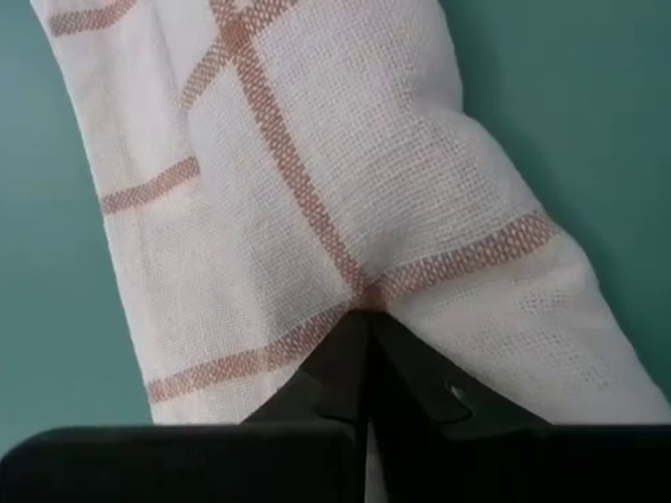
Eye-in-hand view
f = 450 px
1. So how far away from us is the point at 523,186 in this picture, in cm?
~8.9 centimetres
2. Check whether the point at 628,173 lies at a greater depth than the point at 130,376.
No
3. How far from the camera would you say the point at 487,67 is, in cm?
~10.4 centimetres
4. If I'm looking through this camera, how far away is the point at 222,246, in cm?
~11.1 centimetres
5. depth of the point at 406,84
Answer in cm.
~8.9 centimetres
